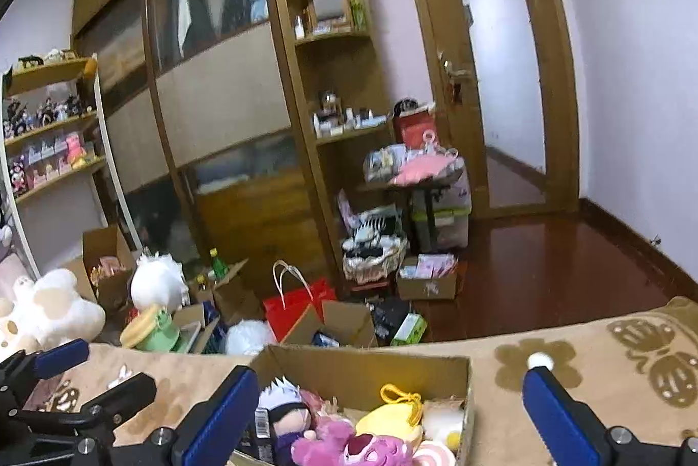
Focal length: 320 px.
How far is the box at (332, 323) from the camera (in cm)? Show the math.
True size ~ 22.6 cm
Edges: (295, 322), (373, 325)
Apparent size = sqrt((373 - 295)**2 + (325 - 322)**2) = 78 px
Distance = focal length * true size / apparent size = 320 * 22.6 / 78 = 92.7 cm
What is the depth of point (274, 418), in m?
0.29
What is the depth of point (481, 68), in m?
1.48
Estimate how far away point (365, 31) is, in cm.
104.9
